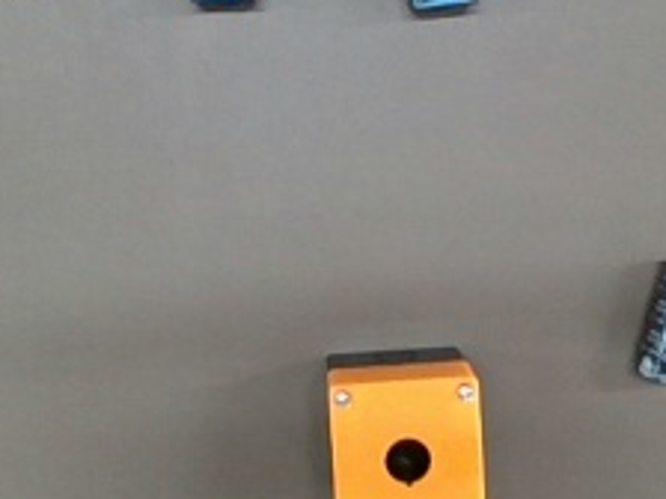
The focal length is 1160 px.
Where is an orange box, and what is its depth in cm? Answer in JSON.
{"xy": [408, 408], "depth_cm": 54.9}
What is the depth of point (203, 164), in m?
0.603
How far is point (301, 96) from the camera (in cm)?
60.1
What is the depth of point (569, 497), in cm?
61.6
